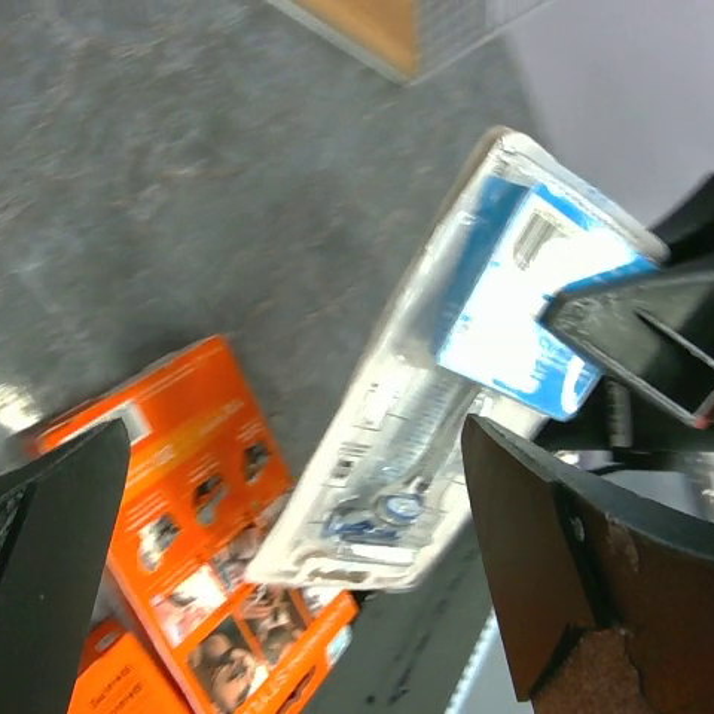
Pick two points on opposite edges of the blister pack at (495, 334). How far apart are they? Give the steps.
True size ≈ 18.6 cm
Edges: (353, 587), (582, 182)
Apparent size = sqrt((582 - 353)^2 + (587 - 182)^2) = 465 px
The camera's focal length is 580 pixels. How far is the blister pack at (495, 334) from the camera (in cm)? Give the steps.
Distance = focal length * true size / apparent size = 580 * 18.6 / 465 = 23.2 cm
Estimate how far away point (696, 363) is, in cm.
22.8
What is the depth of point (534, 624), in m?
0.10
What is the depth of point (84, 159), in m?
0.28
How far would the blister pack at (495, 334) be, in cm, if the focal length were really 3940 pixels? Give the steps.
Distance = focal length * true size / apparent size = 3940 * 18.6 / 465 = 157.6 cm
